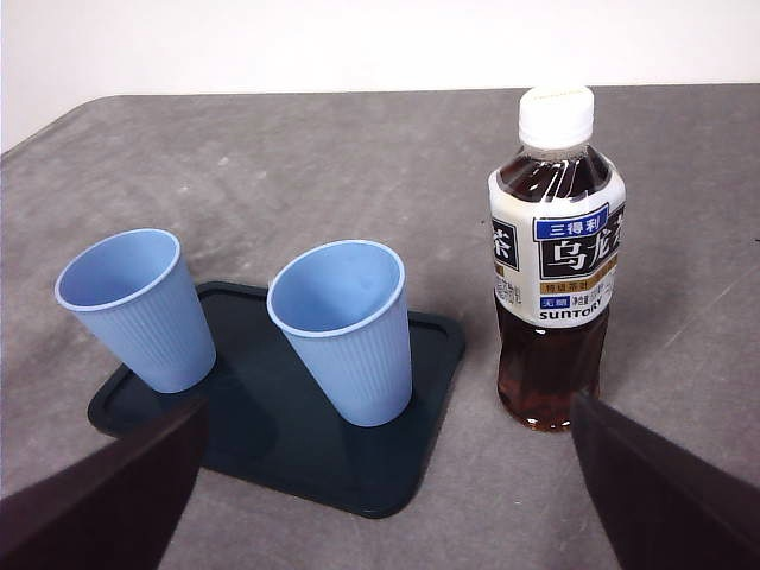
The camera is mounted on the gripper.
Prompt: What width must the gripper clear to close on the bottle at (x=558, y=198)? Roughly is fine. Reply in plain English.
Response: Somewhere near 0.06 m.

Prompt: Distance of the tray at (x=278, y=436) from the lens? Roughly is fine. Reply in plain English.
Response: Depth: 0.37 m.

